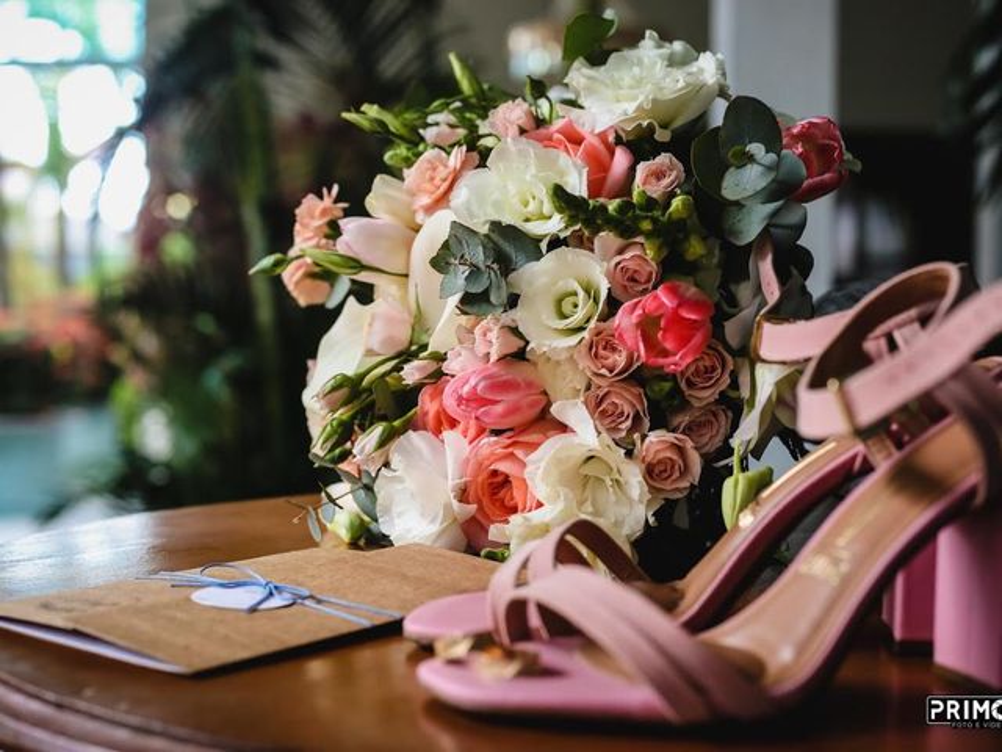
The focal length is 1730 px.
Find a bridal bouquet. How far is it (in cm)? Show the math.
Position in the image: (555, 298)
Edge pixels: (310, 514), (771, 110)
Size in pixels = √((771 − 310)² + (514 − 110)²) = 613 px
Actual size ≈ 26.7 cm
Depth = focal length × actual size / size in pixels = 1730 × 26.7 / 613 = 75.4 cm
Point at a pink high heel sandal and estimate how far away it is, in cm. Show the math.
Position in the image: (766, 508)
Edge pixels: (414, 639), (968, 287)
Size in pixels = √((968 − 414)² + (639 − 287)²) = 656 px
Actual size ≈ 24.3 cm
Depth = focal length × actual size / size in pixels = 1730 × 24.3 / 656 = 64.1 cm
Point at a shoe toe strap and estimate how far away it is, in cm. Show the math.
Position in the image: (642, 646)
Edge pixels: (529, 583), (767, 712)
Size in pixels = √((767 − 529)² + (712 − 583)²) = 271 px
Actual size ≈ 8.5 cm
Depth = focal length × actual size / size in pixels = 1730 × 8.5 / 271 = 54.3 cm
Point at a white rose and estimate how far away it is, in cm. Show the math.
Position in the image: (647, 86)
Edge pixels: (567, 108), (725, 74)
Size in pixels = √((725 − 567)² + (108 − 74)²) = 162 px
Actual size ≈ 7.2 cm
Depth = focal length × actual size / size in pixels = 1730 × 7.2 / 162 = 76.9 cm
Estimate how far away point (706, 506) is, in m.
0.76
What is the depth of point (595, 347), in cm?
73.3
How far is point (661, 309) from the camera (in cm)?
71.5
